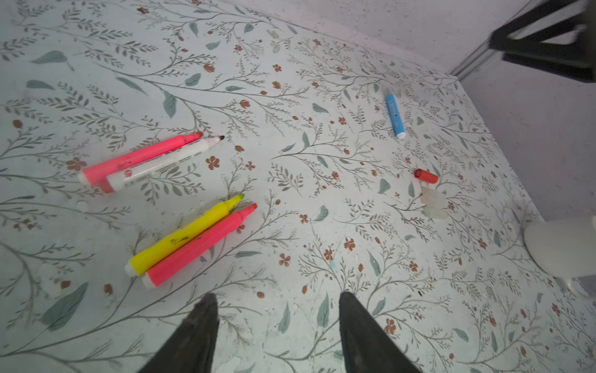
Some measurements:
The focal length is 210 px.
Operator: Trading the positions of the red cap at pixel (426,176) and the white pen at pixel (161,168), which of them, the red cap at pixel (426,176) or the white pen at pixel (161,168), moves to the left?
Robot: The red cap.
Operator: If a robot used the pink pen at pixel (142,158)'s position as its estimate of where the red cap at pixel (426,176) is, which way would that estimate be off in the image, right or left?
Robot: Left.
Operator: If the pink pen at pixel (142,158) swapped spots with whatever lies at the centre of the frame, would the centre item head left or right?
Robot: Left.
